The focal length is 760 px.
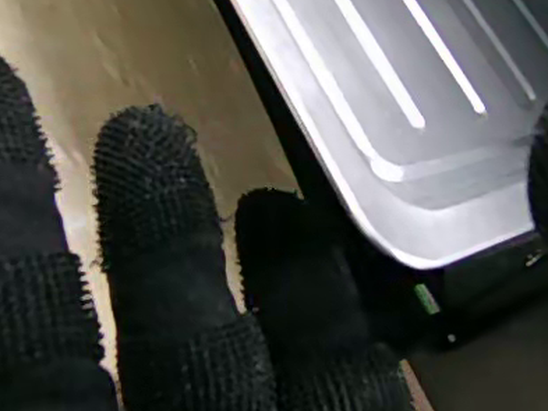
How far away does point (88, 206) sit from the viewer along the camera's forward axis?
18.2 centimetres

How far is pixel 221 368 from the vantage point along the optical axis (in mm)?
94

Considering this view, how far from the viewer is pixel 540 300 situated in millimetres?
157

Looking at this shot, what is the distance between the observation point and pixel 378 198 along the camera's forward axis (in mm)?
117

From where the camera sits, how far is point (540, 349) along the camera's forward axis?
0.519 ft

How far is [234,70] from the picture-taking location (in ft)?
0.765

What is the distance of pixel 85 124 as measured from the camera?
0.634ft

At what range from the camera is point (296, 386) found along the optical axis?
105 millimetres
